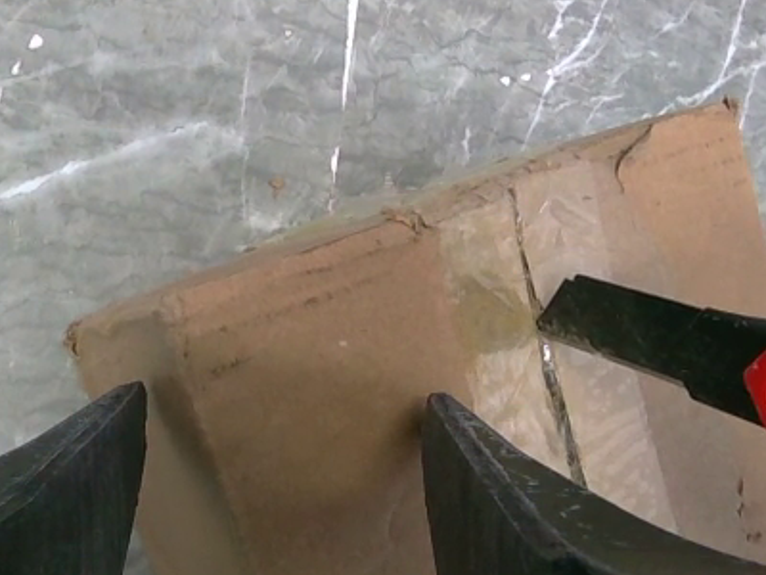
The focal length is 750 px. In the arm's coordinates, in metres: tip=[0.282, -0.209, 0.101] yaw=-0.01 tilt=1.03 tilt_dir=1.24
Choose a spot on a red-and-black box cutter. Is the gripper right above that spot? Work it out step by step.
Red-and-black box cutter: pixel (719, 361)
Spot straight below the gripper: (281, 406)
Offset right in the image ≈ 0.086 m
Offset up in the image ≈ 0.011 m
Image right, in the arm's axes = (cos(yaw), sin(yaw)) = (cos(-0.01), sin(-0.01)) = (1.000, -0.010)
Image up, in the arm's axes = (-sin(yaw), cos(yaw)) = (0.010, 1.000)
Move = offset right · image right + offset up · image up = 0.086 · (1.000, -0.010) + 0.011 · (0.010, 1.000) = (0.086, 0.010) m
New position = tip + move = (0.282, -0.209) + (0.086, 0.010) = (0.368, -0.199) m
Length of the move = √(0.086² + 0.010²) = 0.087 m
Lined up (within 0.02 m)? 0.087 ≥ 0.02, so no
